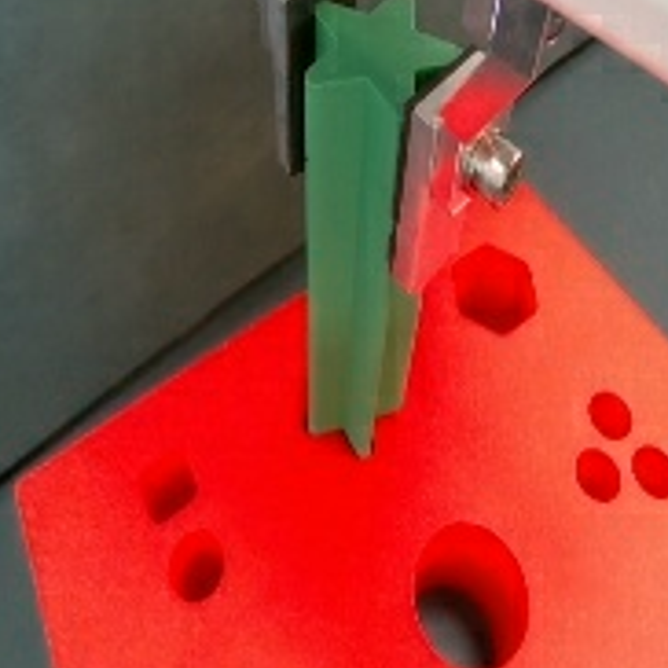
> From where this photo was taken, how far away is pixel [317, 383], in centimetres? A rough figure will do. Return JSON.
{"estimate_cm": 17}
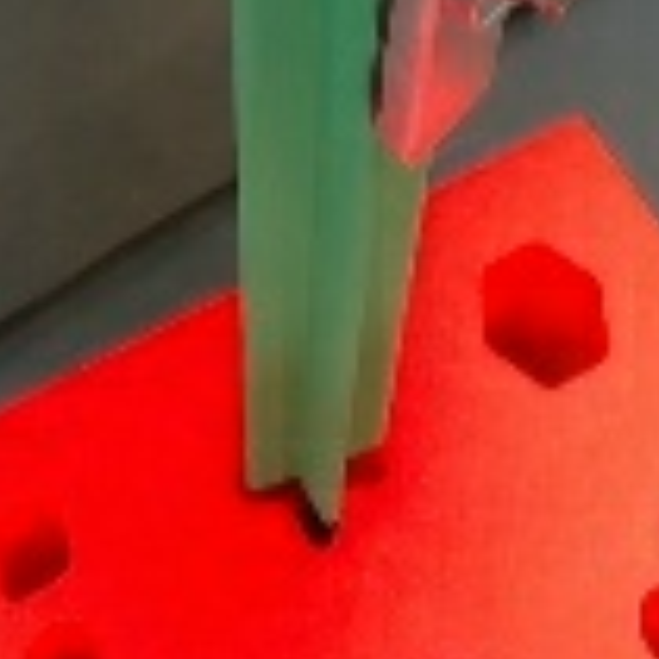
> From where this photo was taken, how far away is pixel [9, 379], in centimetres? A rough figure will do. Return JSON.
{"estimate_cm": 31}
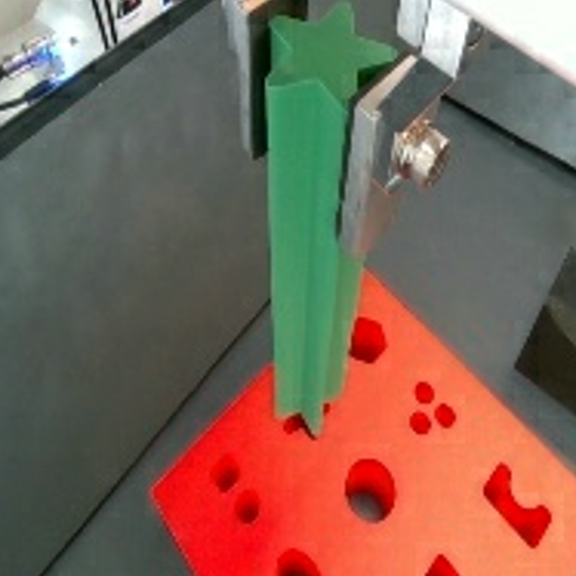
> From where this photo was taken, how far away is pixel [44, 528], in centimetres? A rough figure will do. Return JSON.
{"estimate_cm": 37}
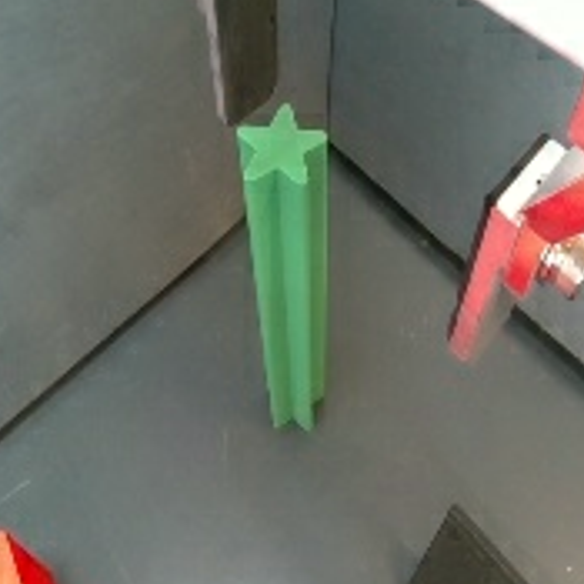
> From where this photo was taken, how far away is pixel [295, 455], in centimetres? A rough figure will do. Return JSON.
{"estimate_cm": 30}
